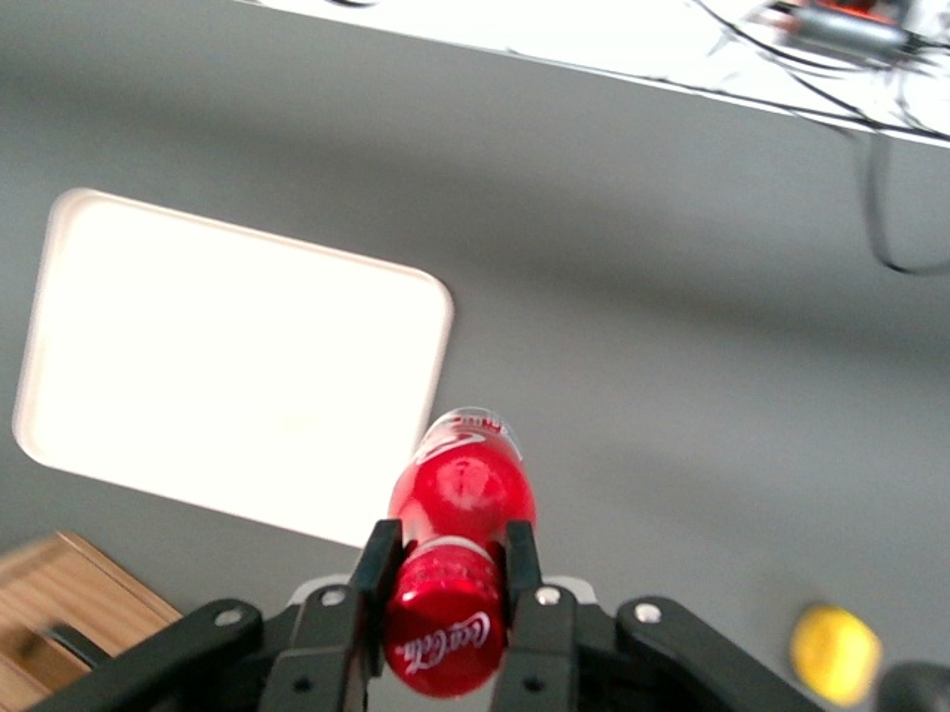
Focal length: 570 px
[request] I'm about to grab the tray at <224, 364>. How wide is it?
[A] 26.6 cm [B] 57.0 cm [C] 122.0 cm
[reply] [A]
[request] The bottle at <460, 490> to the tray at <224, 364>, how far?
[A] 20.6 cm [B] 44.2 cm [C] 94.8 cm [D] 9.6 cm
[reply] [B]
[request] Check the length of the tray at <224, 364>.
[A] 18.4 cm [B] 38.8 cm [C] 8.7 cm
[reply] [B]
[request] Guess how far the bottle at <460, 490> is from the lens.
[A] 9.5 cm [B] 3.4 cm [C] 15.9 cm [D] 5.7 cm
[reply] [C]
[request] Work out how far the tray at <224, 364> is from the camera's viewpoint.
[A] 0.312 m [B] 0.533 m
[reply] [B]
